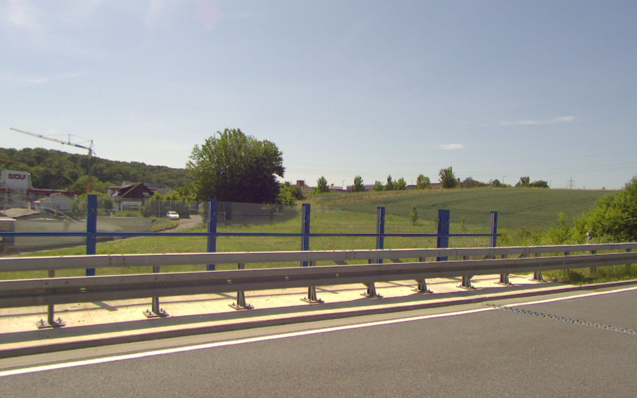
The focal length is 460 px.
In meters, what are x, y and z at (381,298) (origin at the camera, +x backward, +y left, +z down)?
(-7.94, -1.06, 1.64)

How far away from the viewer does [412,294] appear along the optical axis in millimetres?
8395

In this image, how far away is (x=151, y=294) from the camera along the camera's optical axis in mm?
6075

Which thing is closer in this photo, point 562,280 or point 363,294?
point 363,294

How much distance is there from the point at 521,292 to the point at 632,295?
7.05 feet

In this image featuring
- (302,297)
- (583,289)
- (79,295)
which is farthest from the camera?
(583,289)

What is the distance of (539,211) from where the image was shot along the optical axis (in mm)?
68645

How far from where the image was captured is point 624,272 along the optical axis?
13027 millimetres

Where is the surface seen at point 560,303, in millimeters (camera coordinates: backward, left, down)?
(-8601, -4278, 1795)

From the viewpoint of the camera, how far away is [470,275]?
1091 centimetres

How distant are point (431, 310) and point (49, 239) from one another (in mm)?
73024

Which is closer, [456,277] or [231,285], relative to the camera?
[231,285]

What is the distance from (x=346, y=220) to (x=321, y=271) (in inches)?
2545

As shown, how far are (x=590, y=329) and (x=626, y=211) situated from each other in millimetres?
45326

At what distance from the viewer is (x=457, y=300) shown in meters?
8.46

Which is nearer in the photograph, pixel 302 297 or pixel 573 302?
pixel 302 297

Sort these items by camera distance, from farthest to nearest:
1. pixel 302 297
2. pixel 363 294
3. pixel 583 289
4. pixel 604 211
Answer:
pixel 604 211, pixel 583 289, pixel 363 294, pixel 302 297

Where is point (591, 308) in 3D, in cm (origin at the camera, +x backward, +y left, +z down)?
(-819, -456, 178)

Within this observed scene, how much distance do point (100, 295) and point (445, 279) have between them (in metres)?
7.27

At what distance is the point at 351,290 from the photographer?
27.6 feet

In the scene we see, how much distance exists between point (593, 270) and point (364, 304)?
8.32 metres

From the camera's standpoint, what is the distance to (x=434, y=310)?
759cm

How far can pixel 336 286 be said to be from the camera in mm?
8712
